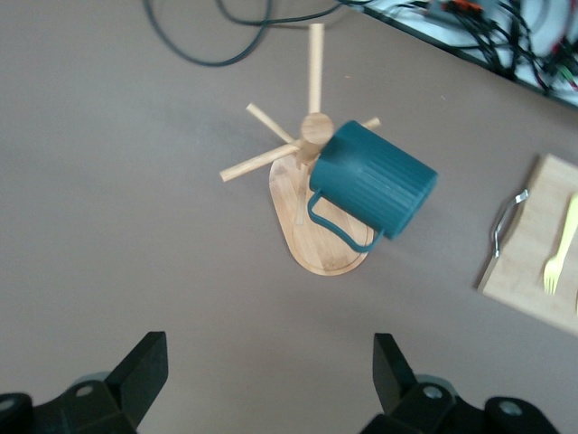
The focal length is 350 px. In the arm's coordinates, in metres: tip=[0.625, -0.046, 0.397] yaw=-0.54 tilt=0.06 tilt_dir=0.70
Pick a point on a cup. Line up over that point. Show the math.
Cup: pixel (376, 181)
Spot straight below the gripper: (281, 251)
Gap right in the image ~ 0.089 m
Gap up in the image ~ 0.091 m
Image right, in the arm's axes = (cos(yaw), sin(yaw)) = (cos(-0.54), sin(-0.54)) = (0.858, -0.514)
Image up, in the arm's axes = (-sin(yaw), cos(yaw)) = (0.514, 0.858)
Move = gap right * image right + gap up * image up = 0.089 * (0.858, -0.514) + 0.091 * (0.514, 0.858) = (0.123, 0.032) m
New position = tip + move = (0.625, -0.046) + (0.123, 0.032) = (0.748, -0.014) m
Length of the move = sqrt(0.123**2 + 0.032**2) = 0.127 m
Already lined up (within 0.02 m)? 0.127 >= 0.02, so no
